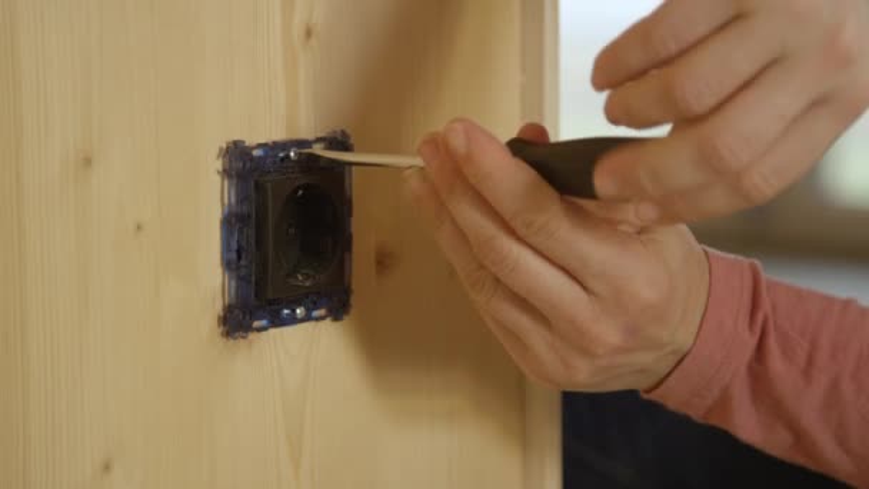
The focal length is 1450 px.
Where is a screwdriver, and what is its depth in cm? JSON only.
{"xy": [540, 157], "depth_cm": 49.5}
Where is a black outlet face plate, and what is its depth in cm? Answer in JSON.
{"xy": [285, 233], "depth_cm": 56.3}
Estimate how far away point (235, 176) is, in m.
0.541
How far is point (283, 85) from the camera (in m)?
0.558
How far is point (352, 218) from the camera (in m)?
0.596
